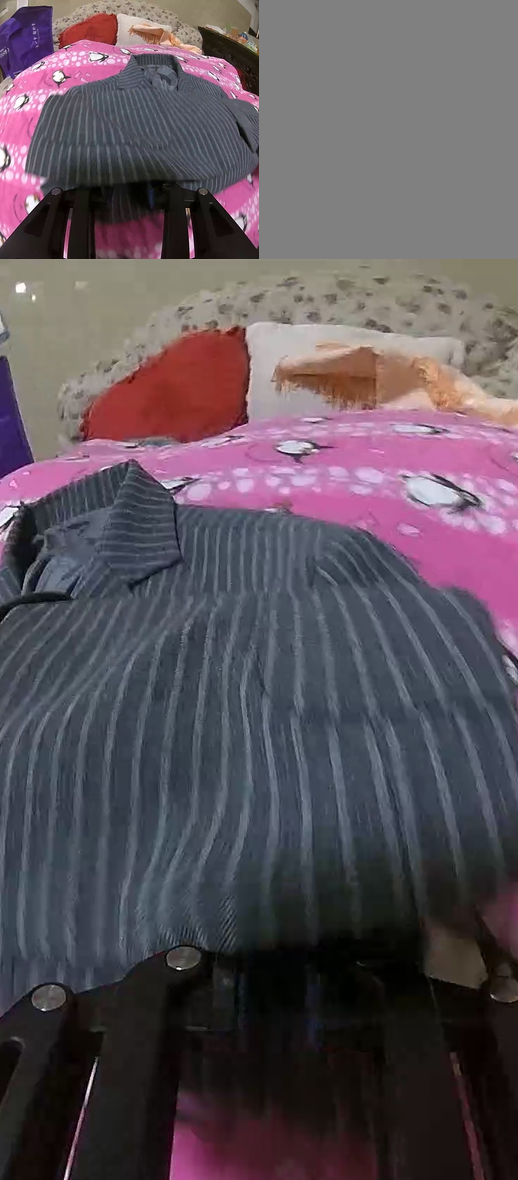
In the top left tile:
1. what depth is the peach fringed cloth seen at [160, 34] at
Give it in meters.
Approximately 0.543m.
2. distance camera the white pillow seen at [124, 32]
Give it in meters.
Approximately 0.600m.
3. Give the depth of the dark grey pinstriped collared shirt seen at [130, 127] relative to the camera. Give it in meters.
Approximately 0.141m.
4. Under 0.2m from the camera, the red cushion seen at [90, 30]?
No.
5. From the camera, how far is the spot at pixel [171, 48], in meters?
Approximately 0.441m.
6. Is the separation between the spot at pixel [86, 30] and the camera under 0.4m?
No.
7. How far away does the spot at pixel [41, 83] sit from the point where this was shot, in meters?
Approximately 0.223m.
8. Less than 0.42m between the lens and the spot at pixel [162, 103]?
Yes.
